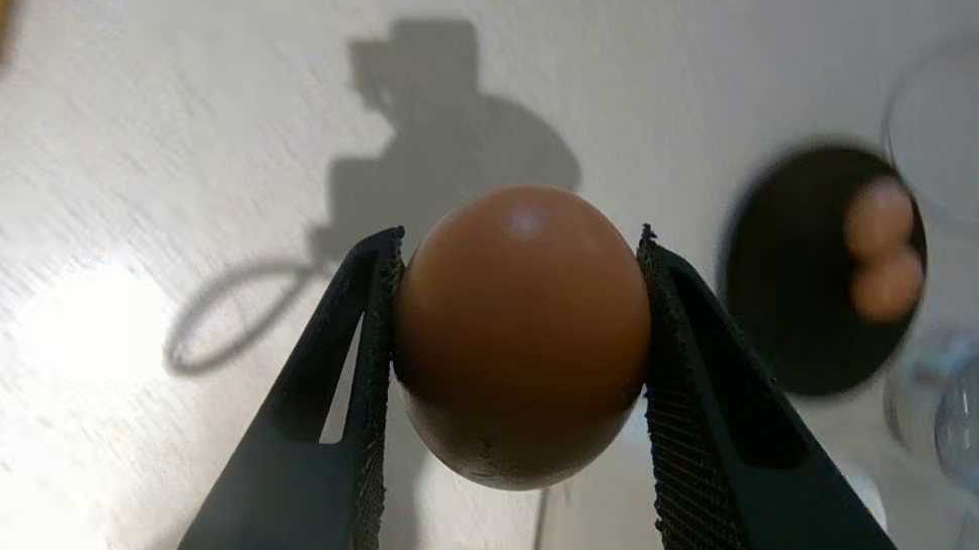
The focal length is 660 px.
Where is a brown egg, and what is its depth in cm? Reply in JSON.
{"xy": [891, 277], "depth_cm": 44.8}
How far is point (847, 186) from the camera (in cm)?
47.2
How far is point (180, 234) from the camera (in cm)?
35.4
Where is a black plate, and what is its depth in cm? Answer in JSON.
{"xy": [823, 348], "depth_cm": 47.7}
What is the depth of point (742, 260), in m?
0.45
